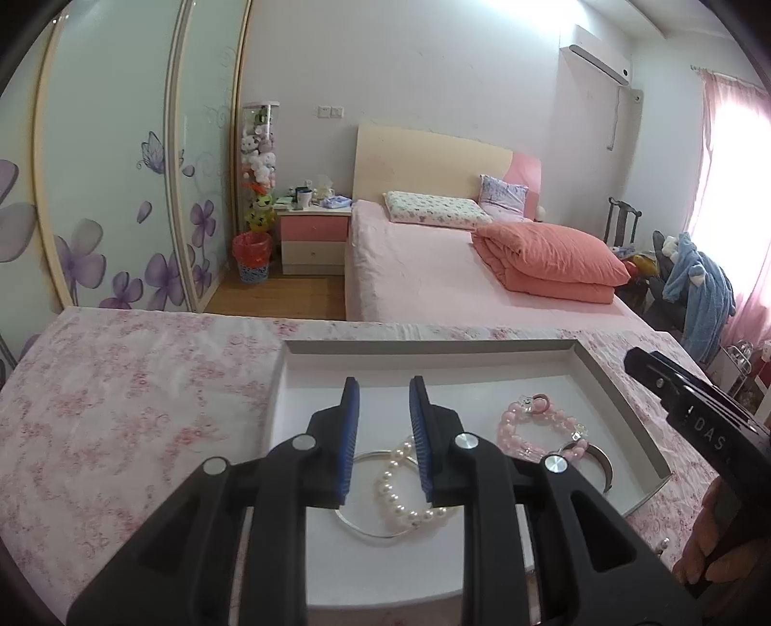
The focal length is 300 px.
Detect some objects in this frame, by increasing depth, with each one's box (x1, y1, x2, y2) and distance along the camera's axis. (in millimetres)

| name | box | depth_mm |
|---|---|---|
| silver bangle | [558, 441, 613, 495] | 200 |
| pink bead bracelet | [497, 394, 589, 462] | 239 |
| white shallow box | [264, 340, 671, 609] | 277 |
| pink bed | [346, 200, 650, 331] | 1161 |
| folded pink quilt | [472, 231, 614, 304] | 1280 |
| red trash bin | [232, 232, 272, 284] | 1684 |
| white floral pillow | [384, 191, 492, 230] | 1735 |
| pink white nightstand | [277, 206, 352, 275] | 1823 |
| white floral pillow | [479, 174, 529, 218] | 1956 |

